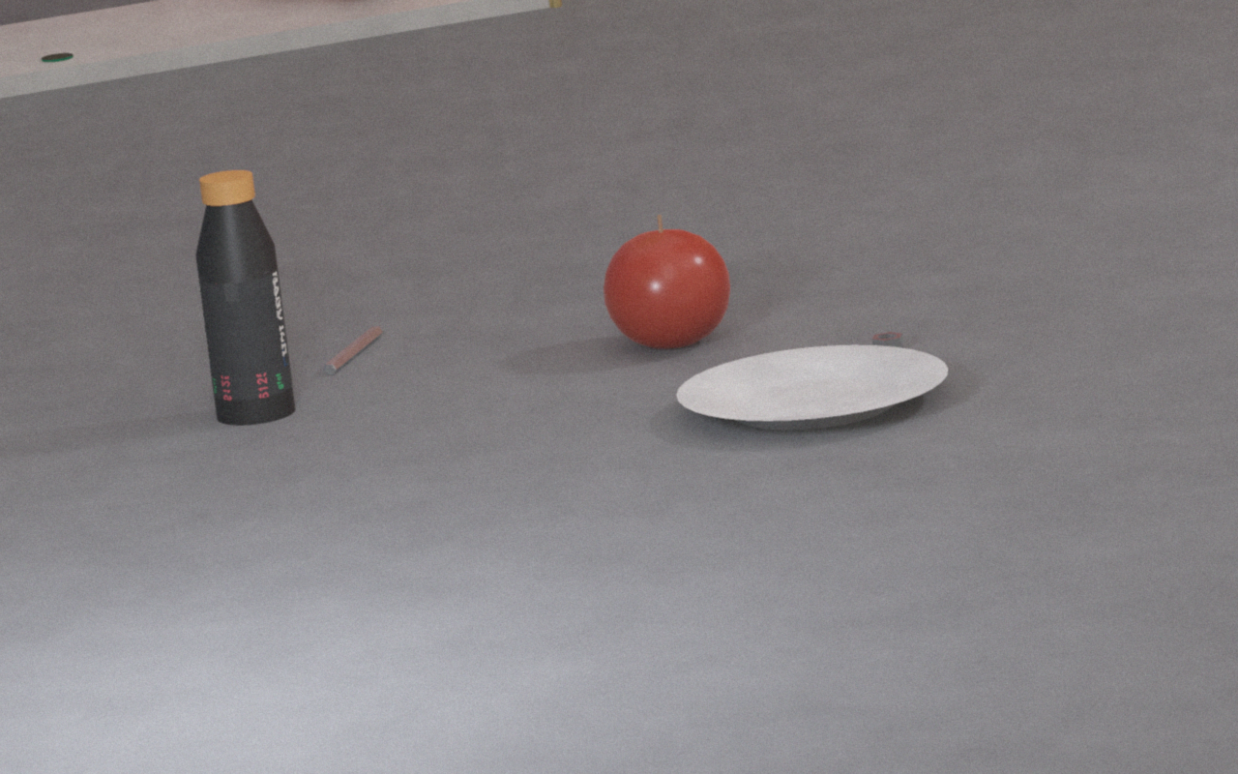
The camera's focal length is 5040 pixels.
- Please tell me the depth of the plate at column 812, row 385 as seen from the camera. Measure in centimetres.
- around 280 centimeters
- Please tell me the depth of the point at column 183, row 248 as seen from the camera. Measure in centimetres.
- around 331 centimeters
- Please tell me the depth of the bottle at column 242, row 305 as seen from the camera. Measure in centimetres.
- around 284 centimeters
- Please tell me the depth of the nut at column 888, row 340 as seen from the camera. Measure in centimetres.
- around 286 centimeters
